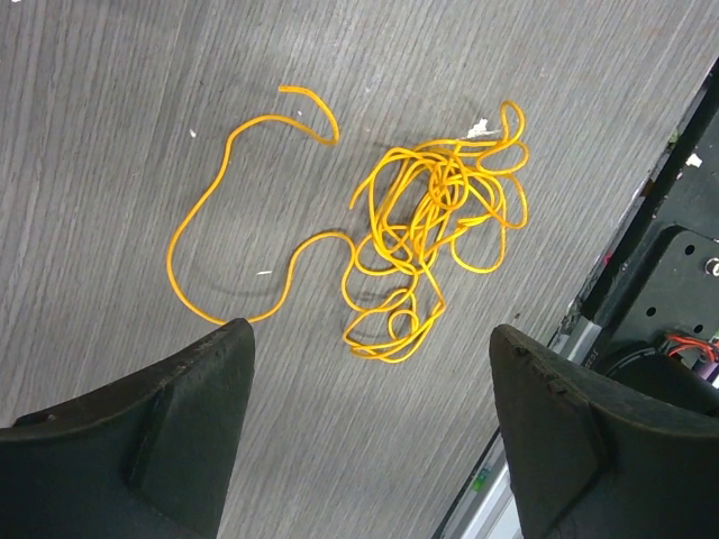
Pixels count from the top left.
What is the depth separation between the spot at x=34, y=64 and the spot at x=102, y=284, the farther of the two (centimetres)? A rough figure will do.
around 4 cm
Checking: how far is the spot at x=522, y=140 from my camera right now (centimetres)? A rough figure will do.
around 23 cm
camera to the spot at x=32, y=268 distance pls
Measure in centimetres. A rough figure will do.
around 22 cm
Is distance camera to the spot at x=537, y=209 smaller than 30 cm? Reply YES or NO.
YES
the depth at the spot at x=666, y=338 (centimetres)? A rough figure will do.
around 28 cm
From where this photo was taken, how far away is the spot at x=565, y=496 (centimetres)? A rough figure will do.
around 9 cm
